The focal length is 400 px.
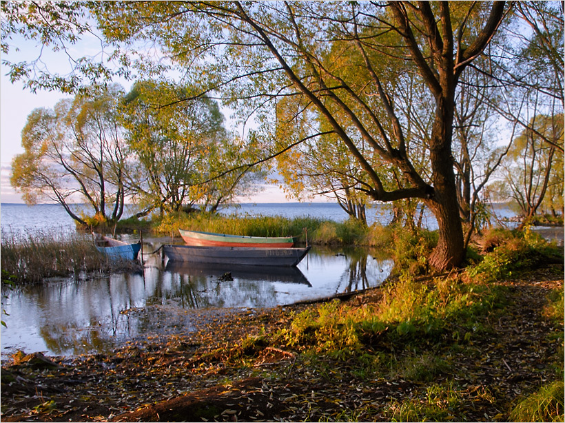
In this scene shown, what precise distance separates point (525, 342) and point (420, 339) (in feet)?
3.96

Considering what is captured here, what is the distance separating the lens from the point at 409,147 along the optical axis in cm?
1370

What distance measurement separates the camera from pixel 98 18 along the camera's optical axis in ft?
21.7

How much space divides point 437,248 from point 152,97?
718 centimetres

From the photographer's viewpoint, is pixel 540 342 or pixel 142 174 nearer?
pixel 540 342

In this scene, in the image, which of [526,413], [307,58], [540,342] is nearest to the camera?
[526,413]

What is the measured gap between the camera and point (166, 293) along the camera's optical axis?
1084 centimetres

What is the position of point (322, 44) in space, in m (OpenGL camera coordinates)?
(0.99, 4.12, -9.92)

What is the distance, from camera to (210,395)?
3.23m

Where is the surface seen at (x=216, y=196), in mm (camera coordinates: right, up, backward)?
(-4091, 921, -25016)

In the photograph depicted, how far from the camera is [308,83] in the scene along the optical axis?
10.2m

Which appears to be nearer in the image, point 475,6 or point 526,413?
point 526,413

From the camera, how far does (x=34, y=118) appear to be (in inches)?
949

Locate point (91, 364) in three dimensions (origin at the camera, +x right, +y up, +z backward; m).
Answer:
(-2.57, -2.05, -5.41)

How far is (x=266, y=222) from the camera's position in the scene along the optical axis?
21.2m

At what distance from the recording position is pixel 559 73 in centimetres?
1237

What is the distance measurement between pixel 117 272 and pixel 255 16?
381 inches

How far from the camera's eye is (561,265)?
954 cm

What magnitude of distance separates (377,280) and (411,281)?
370cm

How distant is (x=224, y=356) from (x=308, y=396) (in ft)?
6.64

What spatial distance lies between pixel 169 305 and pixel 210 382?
5.60m

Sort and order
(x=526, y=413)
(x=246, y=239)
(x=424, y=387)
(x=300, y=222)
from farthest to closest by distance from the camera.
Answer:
(x=300, y=222)
(x=246, y=239)
(x=424, y=387)
(x=526, y=413)
